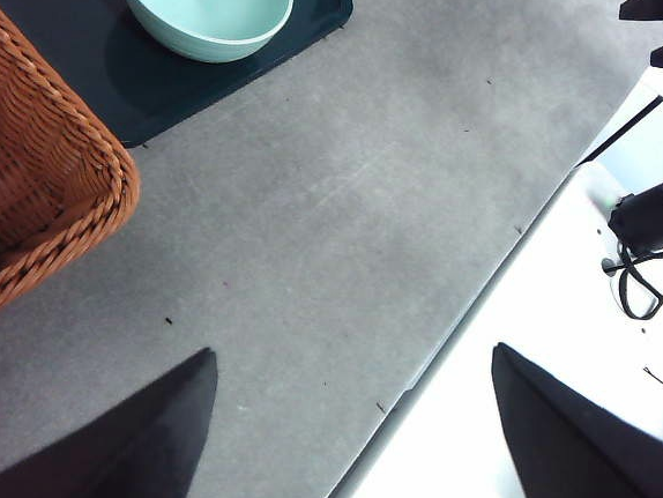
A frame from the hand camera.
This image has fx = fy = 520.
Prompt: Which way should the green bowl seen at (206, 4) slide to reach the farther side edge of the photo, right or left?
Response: Right

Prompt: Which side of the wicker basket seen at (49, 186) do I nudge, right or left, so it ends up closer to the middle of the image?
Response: Left

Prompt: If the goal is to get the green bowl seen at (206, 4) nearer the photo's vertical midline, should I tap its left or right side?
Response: Left

